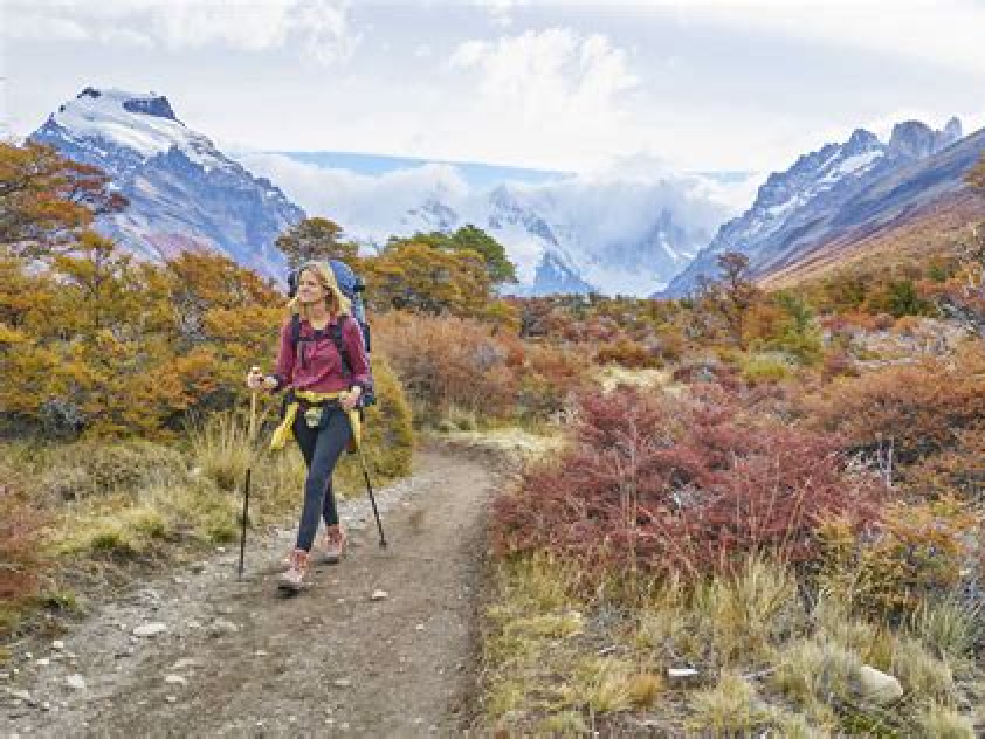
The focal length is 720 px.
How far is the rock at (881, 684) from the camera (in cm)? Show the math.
Edges: (858, 674), (903, 694)
True span ≈ 22.2 cm
Apparent span = √((903 - 858)² + (694 - 674)²) = 49 px
Distance = focal length × true span / apparent span = 720 × 22.2 / 49 = 326.2 cm
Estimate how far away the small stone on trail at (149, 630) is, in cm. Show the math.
Edges: (132, 633), (167, 626)
True span ≈ 20.7 cm
Apparent span = √((167 - 132)² + (633 - 626)²) = 36 px
Distance = focal length × true span / apparent span = 720 × 20.7 / 36 = 414.0 cm
